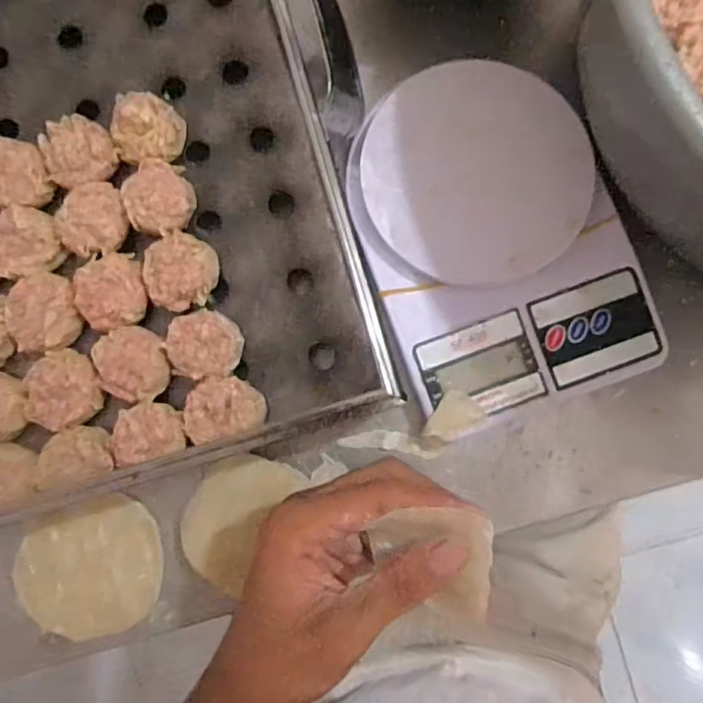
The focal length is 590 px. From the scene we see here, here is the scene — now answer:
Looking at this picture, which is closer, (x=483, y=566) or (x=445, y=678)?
(x=483, y=566)

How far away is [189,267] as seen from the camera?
1.133ft

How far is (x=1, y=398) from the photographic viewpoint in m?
0.344

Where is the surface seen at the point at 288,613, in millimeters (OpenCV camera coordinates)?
(-27, 111, 257)

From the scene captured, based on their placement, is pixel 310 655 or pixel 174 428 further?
pixel 174 428

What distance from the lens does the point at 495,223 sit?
345 millimetres

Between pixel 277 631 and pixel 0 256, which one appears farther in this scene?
pixel 0 256

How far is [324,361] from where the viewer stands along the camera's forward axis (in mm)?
355

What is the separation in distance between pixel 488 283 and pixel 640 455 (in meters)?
0.148

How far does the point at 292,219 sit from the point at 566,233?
16.5 centimetres

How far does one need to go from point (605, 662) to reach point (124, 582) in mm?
1064

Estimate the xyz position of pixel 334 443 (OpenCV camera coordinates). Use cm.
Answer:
(-1.1, 5.7, 37.2)

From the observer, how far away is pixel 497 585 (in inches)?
19.77

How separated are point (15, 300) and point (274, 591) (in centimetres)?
22.9

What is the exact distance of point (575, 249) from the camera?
34.6 cm

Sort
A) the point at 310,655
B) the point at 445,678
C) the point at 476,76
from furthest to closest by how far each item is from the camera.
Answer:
the point at 445,678
the point at 476,76
the point at 310,655

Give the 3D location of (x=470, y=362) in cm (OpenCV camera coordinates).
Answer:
(7.1, 0.6, 35.3)

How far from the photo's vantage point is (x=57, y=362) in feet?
1.119

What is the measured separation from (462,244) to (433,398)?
0.303ft

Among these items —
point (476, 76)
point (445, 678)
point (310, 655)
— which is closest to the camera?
point (310, 655)

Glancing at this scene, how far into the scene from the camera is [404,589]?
25.8 cm

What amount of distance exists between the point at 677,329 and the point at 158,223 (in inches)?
12.56

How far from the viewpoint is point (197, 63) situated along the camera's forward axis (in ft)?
1.228
